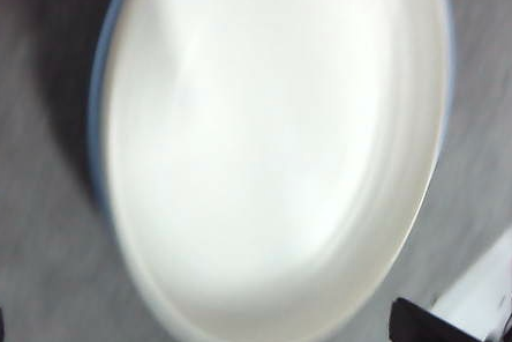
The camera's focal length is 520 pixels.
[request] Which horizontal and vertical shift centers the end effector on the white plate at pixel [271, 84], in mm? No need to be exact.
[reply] 31 to the right / 33 up
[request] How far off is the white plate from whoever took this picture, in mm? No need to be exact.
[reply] 233
